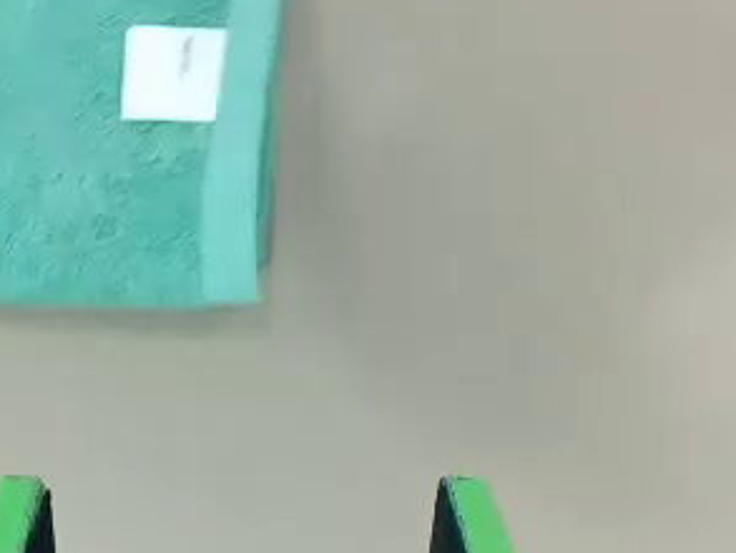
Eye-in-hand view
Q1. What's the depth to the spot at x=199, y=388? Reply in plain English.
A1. Maybe 33.1 cm.

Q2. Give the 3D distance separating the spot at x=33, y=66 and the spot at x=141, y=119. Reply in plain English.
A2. 4.4 cm

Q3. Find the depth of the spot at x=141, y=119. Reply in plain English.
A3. Its depth is about 30.2 cm.

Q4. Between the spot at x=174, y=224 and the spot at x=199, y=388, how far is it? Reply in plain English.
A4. About 6.5 cm, straight-line.

